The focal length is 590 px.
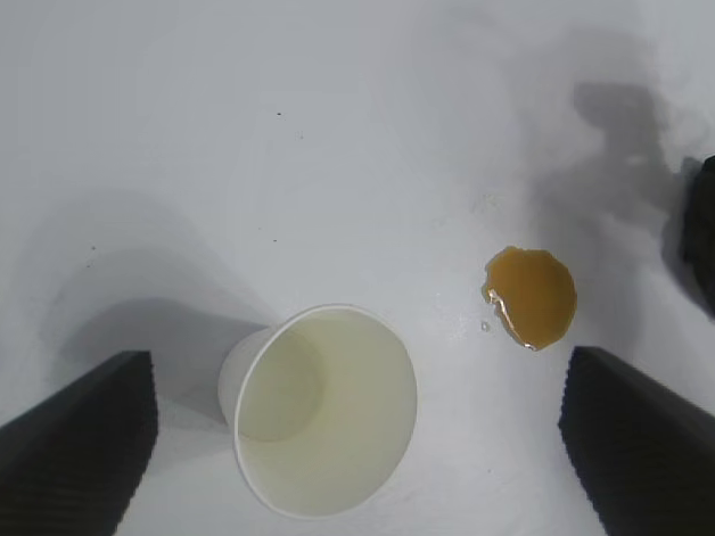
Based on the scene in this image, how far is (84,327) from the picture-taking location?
0.239m

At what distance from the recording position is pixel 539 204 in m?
0.343

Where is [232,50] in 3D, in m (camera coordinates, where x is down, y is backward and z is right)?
(-0.101, -0.274, -0.058)

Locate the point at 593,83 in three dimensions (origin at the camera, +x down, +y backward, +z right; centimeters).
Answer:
(-11.7, -36.9, 14.9)

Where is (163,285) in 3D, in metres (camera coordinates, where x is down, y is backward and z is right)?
(0.007, -0.253, -0.083)

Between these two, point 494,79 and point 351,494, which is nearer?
point 351,494

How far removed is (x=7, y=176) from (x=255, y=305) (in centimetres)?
11.0

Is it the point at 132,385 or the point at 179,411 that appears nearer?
the point at 132,385

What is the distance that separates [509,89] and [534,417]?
0.188 m

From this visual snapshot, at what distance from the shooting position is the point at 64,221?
0.239 m

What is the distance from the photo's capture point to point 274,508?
192mm

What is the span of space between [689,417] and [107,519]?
98mm

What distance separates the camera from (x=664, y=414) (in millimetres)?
91

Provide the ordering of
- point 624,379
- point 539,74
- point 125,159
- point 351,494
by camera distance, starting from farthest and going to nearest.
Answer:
point 539,74 → point 125,159 → point 351,494 → point 624,379

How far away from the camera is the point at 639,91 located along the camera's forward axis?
1.260 ft

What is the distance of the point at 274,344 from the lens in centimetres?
27.0

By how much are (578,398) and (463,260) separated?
0.204m

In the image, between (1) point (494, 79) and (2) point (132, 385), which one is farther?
(1) point (494, 79)

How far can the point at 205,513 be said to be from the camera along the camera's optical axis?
253 millimetres

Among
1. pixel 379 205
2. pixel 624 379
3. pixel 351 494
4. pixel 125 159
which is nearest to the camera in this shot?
pixel 624 379

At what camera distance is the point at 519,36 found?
0.347m

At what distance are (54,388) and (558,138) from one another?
0.295m

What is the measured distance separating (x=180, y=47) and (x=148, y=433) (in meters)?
0.198
